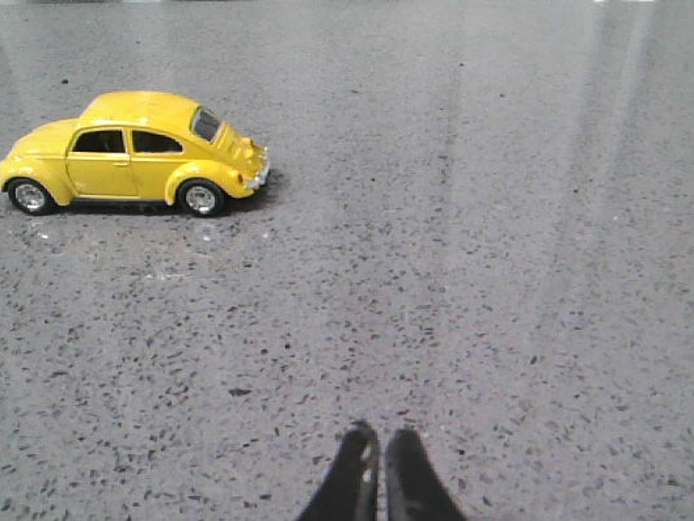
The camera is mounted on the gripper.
The arm's lateral step to align the jaws with the yellow beetle at pixel x=140, y=144 is 9.3 centimeters left.
Looking down the gripper's axis, the fingertips are behind the yellow beetle at pixel x=140, y=144 by 16.4 centimeters.
To line the gripper up with the yellow beetle at pixel x=140, y=144 in its own frame, it must move 3.9 centimeters up.
